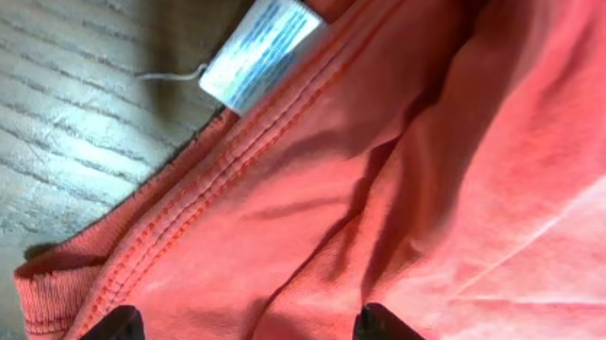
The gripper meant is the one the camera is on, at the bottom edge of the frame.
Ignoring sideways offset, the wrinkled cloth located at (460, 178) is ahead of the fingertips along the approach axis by 4.0 cm.
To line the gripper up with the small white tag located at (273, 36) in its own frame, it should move 0.7 cm right and 4.8 cm up.
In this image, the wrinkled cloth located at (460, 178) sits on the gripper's right.
